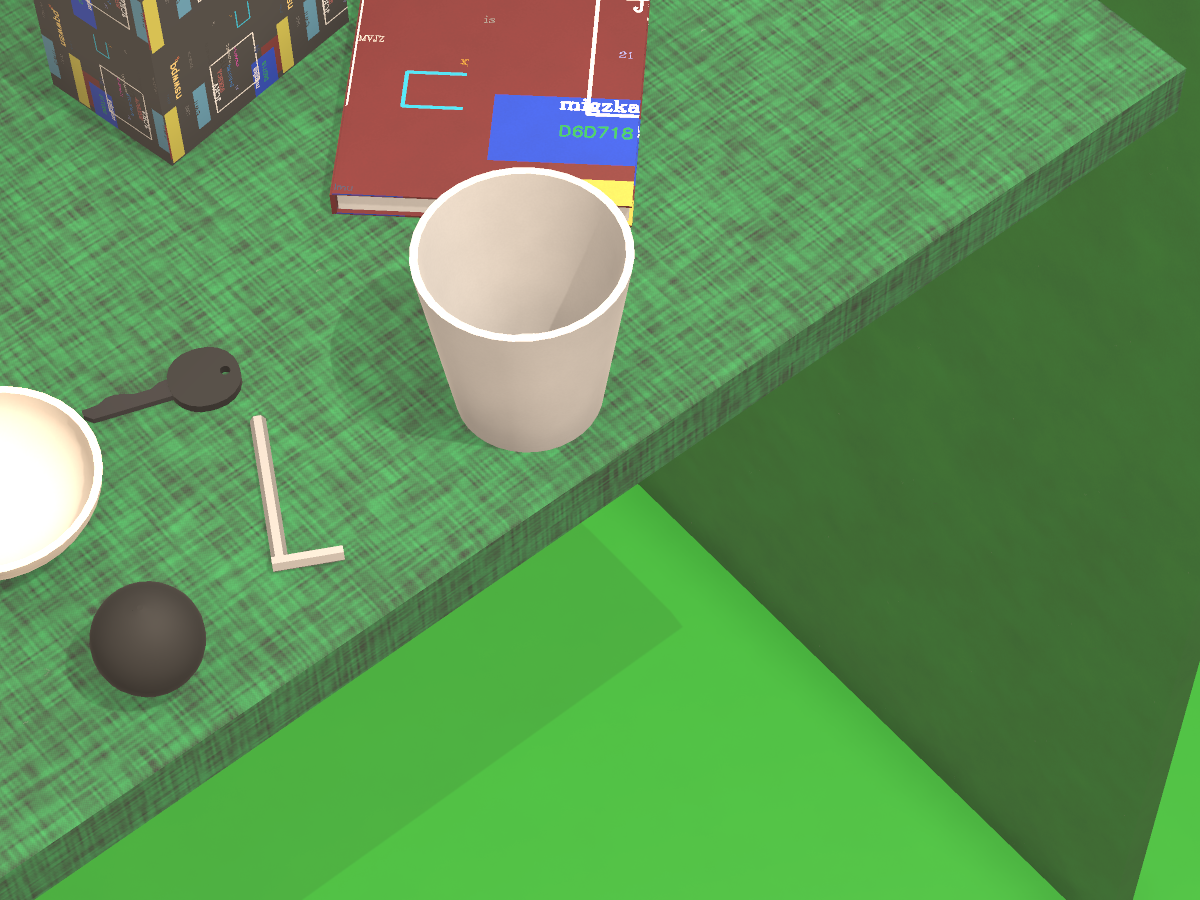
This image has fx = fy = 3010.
Find the depth of the cup at (524,284). I need it in centimeters. Format: JSON -> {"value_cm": 111.4}
Camera distance of the ball at (147,639)? I need it in centimeters. Format: JSON -> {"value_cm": 101.6}
Depth estimate for the hex key at (274,510), please. I need it in centimeters. Format: JSON -> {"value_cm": 108.5}
Tell me by how much the surface at (624,26) is farther from the camera than the surface at (566,359). I need it in centimeters. Format: JSON -> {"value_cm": 16.3}
how far away is the ball at (147,639) from the hex key at (274,510)
I need it in centimeters. Format: JSON -> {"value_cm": 8.8}
What's the distance to the surface at (923,571) from the camera position? I need it in centimeters. Format: JSON -> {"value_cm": 188.3}
Compared with the surface at (315,588), is the surface at (545,595) closer to the camera? Format: JSON -> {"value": false}
